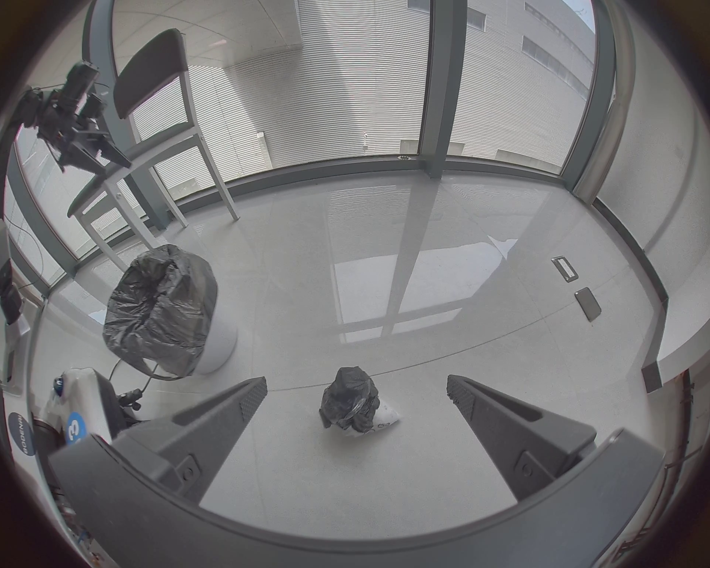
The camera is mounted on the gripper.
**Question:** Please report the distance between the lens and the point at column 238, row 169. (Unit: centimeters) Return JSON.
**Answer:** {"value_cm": 80.0}

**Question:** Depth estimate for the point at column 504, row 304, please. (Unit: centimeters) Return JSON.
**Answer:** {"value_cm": 44.8}

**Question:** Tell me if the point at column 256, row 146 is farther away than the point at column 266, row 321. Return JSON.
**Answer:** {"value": true}

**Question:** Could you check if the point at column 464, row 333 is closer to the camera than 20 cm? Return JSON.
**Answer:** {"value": false}

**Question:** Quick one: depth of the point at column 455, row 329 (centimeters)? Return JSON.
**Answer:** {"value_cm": 42.0}

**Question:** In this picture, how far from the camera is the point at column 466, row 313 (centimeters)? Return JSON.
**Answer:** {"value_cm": 44.2}

